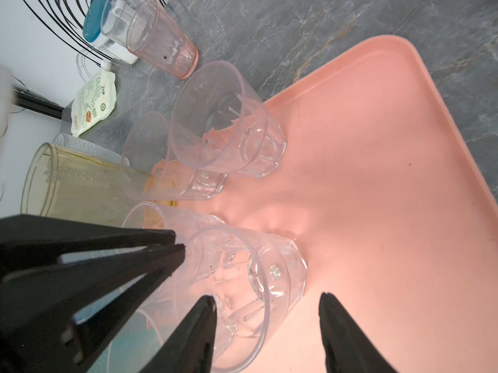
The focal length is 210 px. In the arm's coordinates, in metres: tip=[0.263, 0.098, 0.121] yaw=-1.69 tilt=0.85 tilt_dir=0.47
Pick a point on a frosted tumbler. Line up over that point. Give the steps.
Frosted tumbler: at (157, 40)
Spot straight below the gripper: (331, 268)
Error right in the picture ≈ -0.194 m
Error up in the picture ≈ 0.269 m
Picture right, in the arm's axes = (cos(yaw), sin(yaw)) = (cos(-1.69), sin(-1.69)) = (-0.119, -0.993)
Picture up, in the arm's axes = (-sin(yaw), cos(yaw)) = (0.993, -0.119)
Move = error right × picture right + error up × picture up = -0.194 × (-0.119, -0.993) + 0.269 × (0.993, -0.119) = (0.290, 0.161) m
Goal = tip + move = (0.263, 0.098) + (0.290, 0.161) = (0.553, 0.259) m
Length of the move = √(0.290² + 0.161²) = 0.332 m
Already lined up (within 0.02 m)? 0.332 ≥ 0.02, so no
